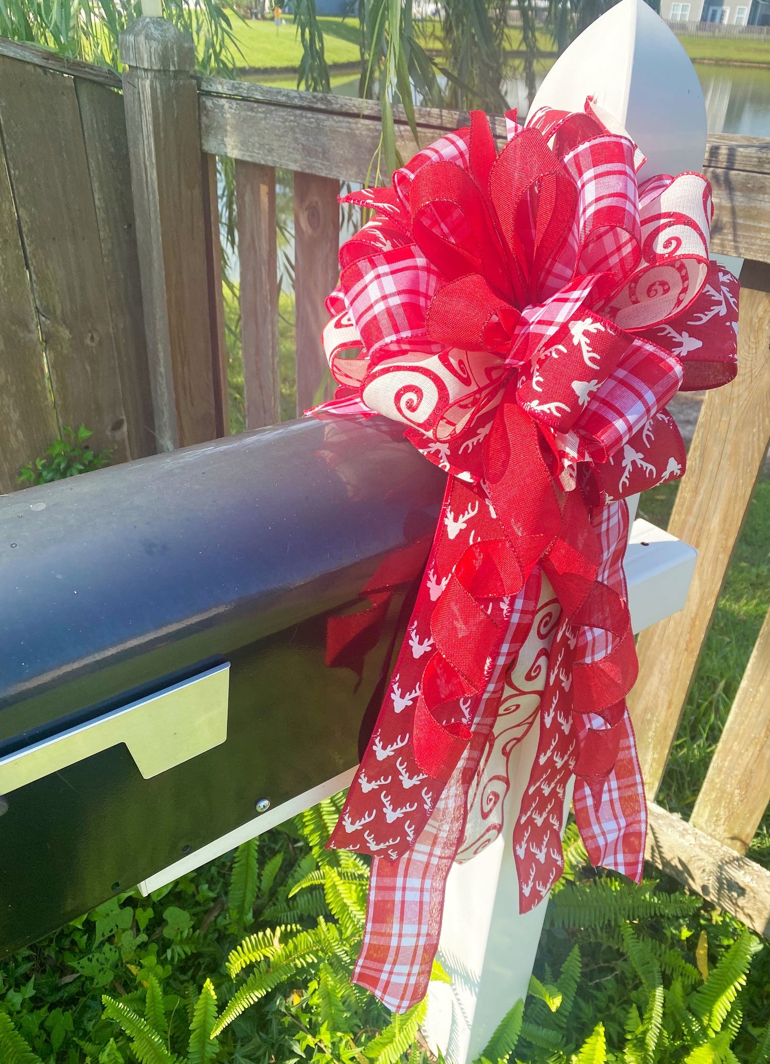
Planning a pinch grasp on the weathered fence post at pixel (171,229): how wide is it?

~10.5 cm.

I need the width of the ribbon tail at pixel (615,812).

~5.6 cm.

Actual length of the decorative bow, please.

~57.2 cm.

